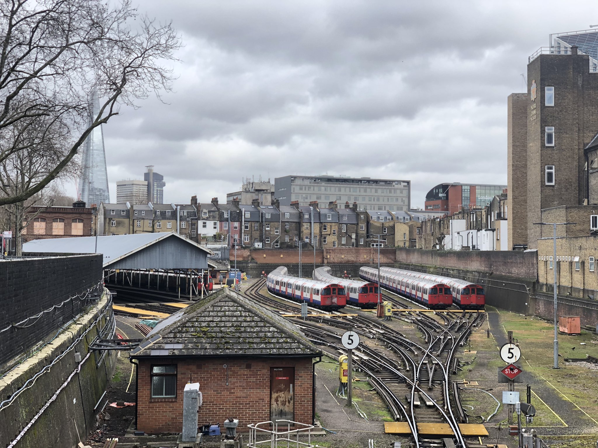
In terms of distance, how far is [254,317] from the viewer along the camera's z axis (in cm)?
1627

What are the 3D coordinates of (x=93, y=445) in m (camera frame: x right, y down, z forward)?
(-4.98, 5.39, 13.84)

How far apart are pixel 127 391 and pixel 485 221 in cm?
6671

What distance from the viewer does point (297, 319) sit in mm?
42219

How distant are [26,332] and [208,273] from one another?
1804 inches

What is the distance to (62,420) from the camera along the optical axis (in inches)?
471

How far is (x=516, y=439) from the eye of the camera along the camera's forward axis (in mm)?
16219

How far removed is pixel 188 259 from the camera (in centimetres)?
4741

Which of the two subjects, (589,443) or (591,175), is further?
(591,175)

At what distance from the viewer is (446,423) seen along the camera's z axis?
56.4ft

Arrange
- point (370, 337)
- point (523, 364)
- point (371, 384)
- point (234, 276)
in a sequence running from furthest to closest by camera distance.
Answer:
point (234, 276)
point (370, 337)
point (523, 364)
point (371, 384)

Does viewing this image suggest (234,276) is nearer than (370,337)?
No

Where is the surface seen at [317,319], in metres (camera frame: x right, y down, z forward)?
(1.41, 7.13, 42.62)

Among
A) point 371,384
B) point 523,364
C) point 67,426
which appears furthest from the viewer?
point 523,364

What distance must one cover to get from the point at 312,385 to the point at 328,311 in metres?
32.5

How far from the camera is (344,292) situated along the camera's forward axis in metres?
48.7

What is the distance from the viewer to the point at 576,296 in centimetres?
3969

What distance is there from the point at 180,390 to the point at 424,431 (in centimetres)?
701

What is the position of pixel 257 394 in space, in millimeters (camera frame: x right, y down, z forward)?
(-1111, 4590, 15328)

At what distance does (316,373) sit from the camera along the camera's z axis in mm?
23703

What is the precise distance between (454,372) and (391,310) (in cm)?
1900

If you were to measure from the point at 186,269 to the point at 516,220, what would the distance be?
3346 cm

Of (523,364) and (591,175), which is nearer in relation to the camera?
(523,364)
